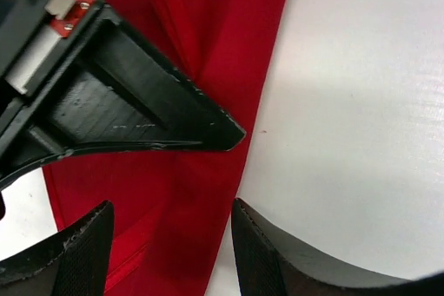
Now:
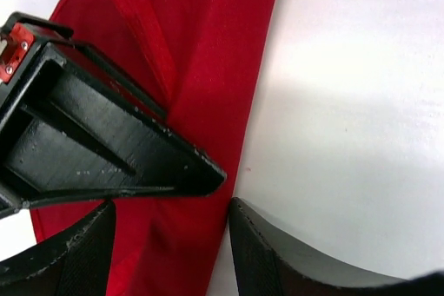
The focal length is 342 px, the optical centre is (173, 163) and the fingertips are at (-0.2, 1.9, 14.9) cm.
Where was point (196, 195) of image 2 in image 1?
[220, 149]
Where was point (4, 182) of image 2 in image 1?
[49, 132]
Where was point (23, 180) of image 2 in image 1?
[63, 132]
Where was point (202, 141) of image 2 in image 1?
[226, 104]
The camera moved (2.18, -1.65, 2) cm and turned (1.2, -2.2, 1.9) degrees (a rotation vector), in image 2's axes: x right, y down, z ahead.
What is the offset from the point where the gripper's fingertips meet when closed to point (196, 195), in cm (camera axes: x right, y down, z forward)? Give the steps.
In image 1: (220, 149)
Lens distortion: small
Without the rotation = (220, 149) rotated by (-1.2, 2.2, -1.9) degrees = (233, 154)
Parallax in y = 154 - 195 = -41 px
Pixels from centre = 154 - 163 = -9 px
Depth = (focal length · move down - pixels from centre · move ahead) / parallax = (342 · (-1.65) - (-9) · 2) / (-41) = (-564.3 - (-18)) / (-41) = -546.3 / (-41) = 13.3 cm
Right of the camera = (x - centre x) · depth / focal length = (196 - 173) · 13.3 / 342 = 0.9 cm
Down from the camera = (y - centre y) · depth / focal length = (195 - 163) · 13.3 / 342 = 1.2 cm
From the fingertips = (right, down, depth) - fingertips = (0.9, 1.2, 13.3) - (-0.2, 1.9, 14.9) = (1.1, -0.7, -1.6) cm
Would closing now pinch that exact spot? maybe
